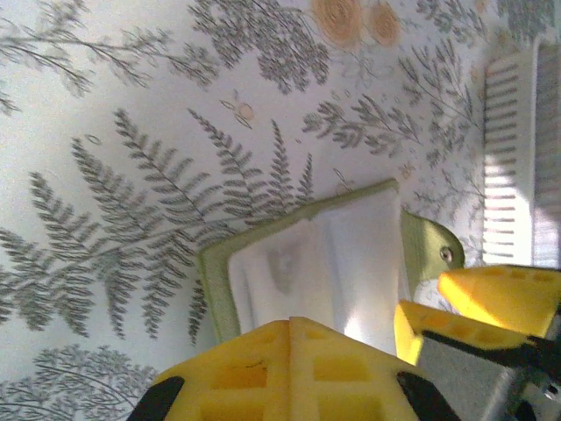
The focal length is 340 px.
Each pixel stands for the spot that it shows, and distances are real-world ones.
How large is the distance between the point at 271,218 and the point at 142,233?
0.062 m

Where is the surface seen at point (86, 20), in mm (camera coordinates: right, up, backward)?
(-73, 70, -125)

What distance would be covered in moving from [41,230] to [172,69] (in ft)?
0.264

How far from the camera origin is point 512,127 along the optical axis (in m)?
0.278

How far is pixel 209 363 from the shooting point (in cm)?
6.9

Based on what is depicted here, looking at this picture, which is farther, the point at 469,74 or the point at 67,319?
the point at 469,74

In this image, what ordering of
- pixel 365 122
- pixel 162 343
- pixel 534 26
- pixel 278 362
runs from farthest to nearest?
pixel 534 26
pixel 365 122
pixel 162 343
pixel 278 362

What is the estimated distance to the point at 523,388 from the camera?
0.120 m

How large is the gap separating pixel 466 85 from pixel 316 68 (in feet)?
0.545

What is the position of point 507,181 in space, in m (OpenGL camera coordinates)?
(0.185, 0.024, -0.280)

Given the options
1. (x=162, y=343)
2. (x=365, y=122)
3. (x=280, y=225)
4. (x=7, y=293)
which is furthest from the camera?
(x=365, y=122)

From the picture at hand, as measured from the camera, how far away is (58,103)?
0.395 feet

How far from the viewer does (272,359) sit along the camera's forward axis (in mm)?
70

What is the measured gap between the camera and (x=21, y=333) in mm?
115

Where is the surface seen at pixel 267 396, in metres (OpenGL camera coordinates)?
(-0.003, -0.032, -0.058)

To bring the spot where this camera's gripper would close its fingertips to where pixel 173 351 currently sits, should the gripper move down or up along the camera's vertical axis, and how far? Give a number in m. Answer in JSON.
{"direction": "down", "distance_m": 0.026}

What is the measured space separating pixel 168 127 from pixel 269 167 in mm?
52

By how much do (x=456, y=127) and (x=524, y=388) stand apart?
0.685ft

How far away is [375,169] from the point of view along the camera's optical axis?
218 mm

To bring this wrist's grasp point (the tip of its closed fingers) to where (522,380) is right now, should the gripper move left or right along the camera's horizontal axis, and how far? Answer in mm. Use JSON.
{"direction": "right", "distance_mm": 82}

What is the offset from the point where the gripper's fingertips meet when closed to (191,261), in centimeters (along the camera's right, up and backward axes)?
(-4.2, 1.2, -5.6)

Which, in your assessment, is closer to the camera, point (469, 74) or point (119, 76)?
point (119, 76)

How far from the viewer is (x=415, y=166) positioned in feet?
0.797

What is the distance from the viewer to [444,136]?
0.264 metres

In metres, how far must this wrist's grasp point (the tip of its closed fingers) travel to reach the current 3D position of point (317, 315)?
0.081

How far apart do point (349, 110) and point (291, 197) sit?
0.068 meters

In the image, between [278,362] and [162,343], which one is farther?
[162,343]
